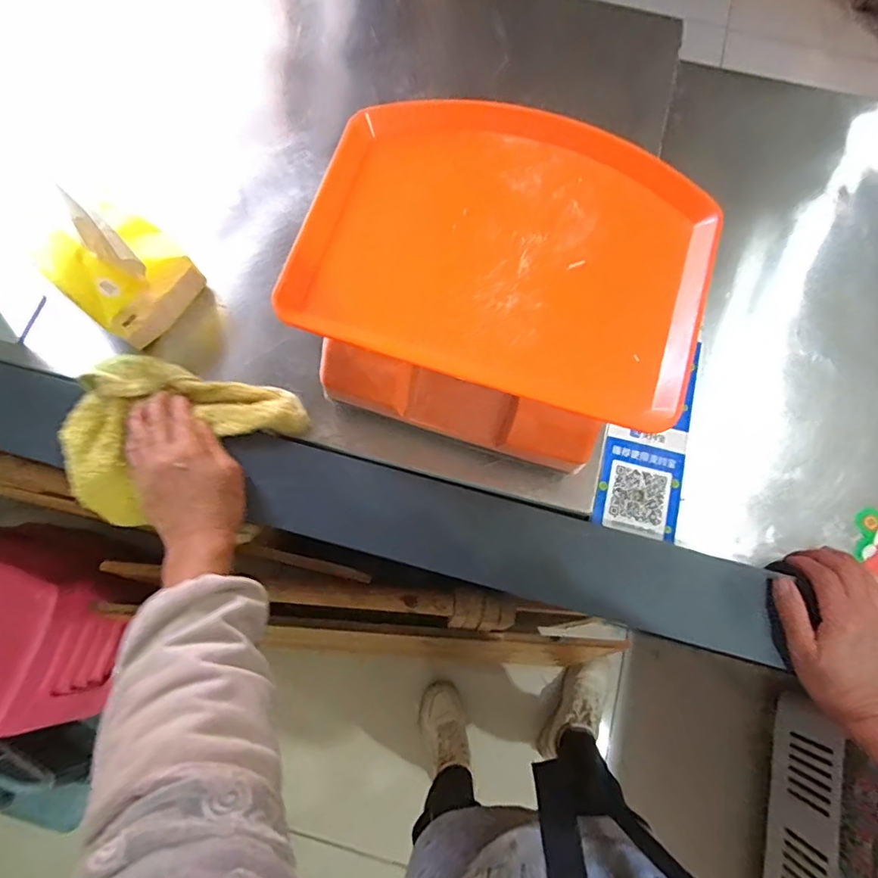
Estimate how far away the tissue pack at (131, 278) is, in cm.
46.1
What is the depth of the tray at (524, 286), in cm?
40.0
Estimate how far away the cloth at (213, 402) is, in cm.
46.5
